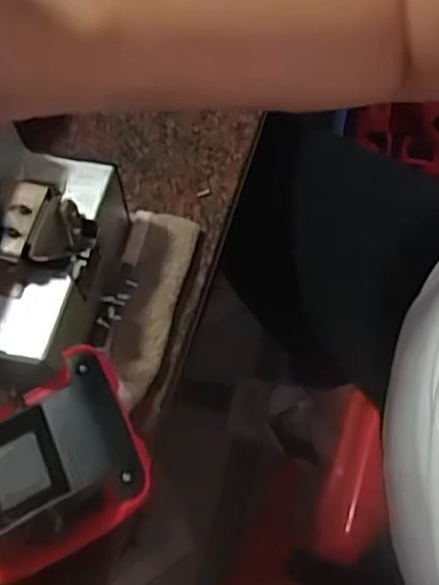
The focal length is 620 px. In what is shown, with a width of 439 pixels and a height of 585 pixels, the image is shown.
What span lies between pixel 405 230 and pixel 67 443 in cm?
64.6

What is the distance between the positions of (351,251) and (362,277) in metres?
0.041

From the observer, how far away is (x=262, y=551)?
2.736 ft

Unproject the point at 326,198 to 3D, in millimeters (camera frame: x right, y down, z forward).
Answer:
(153, -135, 850)

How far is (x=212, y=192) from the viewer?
1.535ft

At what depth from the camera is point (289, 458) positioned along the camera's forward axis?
832mm

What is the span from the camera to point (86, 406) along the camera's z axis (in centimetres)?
32.1

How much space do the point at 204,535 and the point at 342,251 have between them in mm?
481

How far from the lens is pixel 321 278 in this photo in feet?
2.931

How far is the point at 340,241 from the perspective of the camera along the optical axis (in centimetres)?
87.3

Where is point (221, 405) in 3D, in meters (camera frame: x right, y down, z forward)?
(0.010, 0.166, 1.036)

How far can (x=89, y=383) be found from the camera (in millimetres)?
327

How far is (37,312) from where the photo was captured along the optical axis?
0.347m

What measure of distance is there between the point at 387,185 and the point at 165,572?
2.110 ft

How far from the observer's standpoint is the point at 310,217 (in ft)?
2.839

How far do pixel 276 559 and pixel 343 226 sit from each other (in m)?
0.415

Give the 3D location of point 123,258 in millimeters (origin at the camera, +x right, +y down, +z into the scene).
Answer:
(-62, -26, 426)
